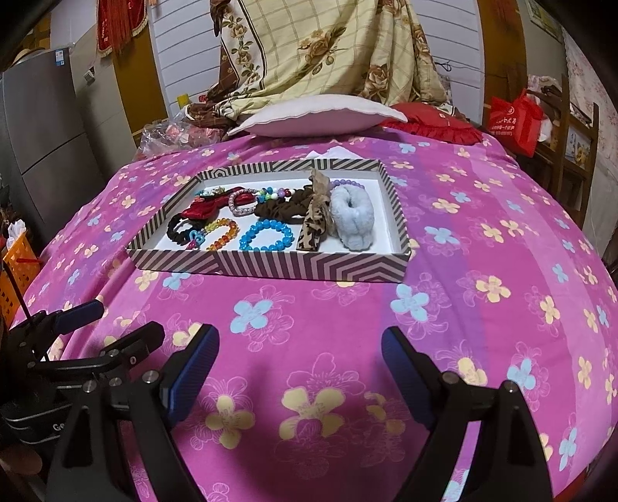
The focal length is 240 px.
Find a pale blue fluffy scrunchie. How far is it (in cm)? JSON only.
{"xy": [353, 216], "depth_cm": 21.4}
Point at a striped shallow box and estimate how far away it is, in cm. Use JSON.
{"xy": [270, 267], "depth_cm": 21.8}
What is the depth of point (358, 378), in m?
0.153
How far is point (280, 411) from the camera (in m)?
0.142
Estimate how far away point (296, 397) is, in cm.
14.8
